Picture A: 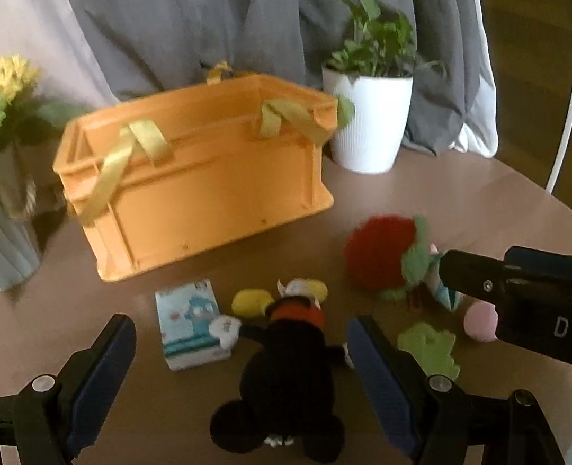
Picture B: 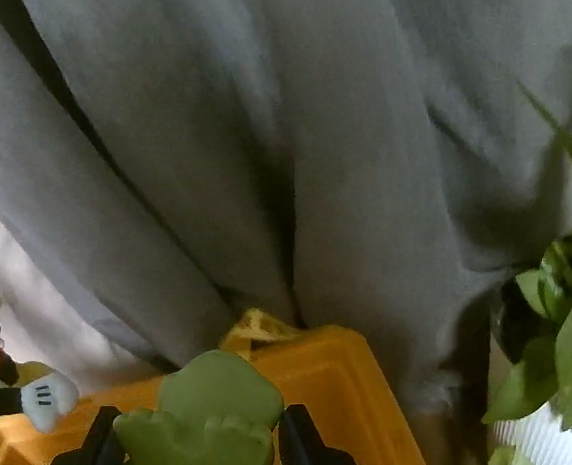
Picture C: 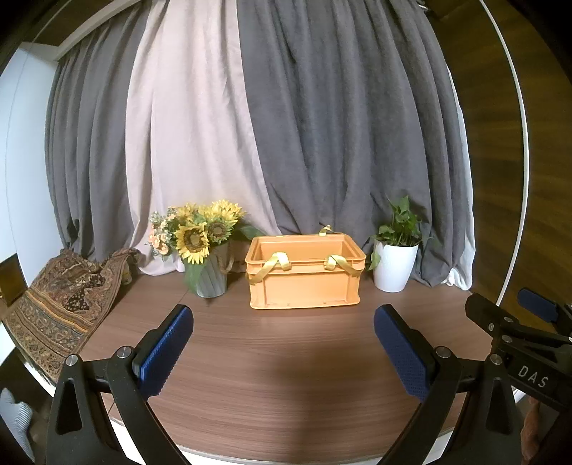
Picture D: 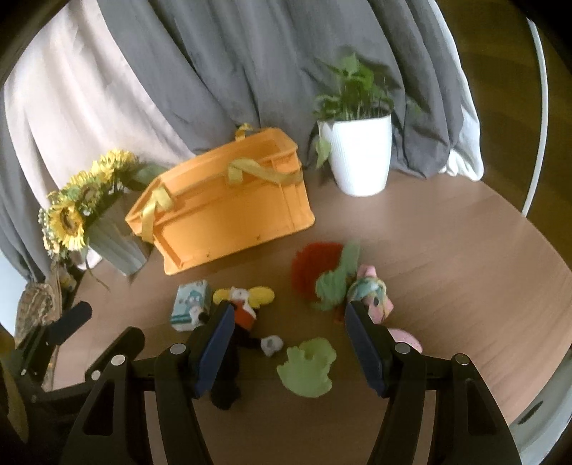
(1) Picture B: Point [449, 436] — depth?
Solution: 0.308 m
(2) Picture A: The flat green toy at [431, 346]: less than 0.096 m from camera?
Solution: no
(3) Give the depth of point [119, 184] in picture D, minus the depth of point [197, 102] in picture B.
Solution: 0.126 m
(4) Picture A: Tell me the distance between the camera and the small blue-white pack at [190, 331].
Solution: 0.239 m
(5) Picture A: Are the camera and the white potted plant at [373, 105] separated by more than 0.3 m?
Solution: yes
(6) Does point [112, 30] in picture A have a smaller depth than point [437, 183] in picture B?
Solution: no
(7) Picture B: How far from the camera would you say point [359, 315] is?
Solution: 0.269 m
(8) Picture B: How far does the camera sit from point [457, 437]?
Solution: 0.304 m
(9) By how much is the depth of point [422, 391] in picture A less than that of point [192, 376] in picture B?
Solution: 0.034 m
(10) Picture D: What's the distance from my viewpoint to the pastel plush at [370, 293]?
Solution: 0.207 m
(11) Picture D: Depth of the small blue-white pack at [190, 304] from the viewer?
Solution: 0.275 m
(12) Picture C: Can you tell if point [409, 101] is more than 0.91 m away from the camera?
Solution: no
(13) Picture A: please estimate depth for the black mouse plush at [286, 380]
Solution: 0.188 m
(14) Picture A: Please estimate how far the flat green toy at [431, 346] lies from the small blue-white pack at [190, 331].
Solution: 0.185 m
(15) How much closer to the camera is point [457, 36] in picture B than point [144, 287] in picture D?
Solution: 0.134 m
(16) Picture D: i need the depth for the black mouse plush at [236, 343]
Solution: 0.218 m
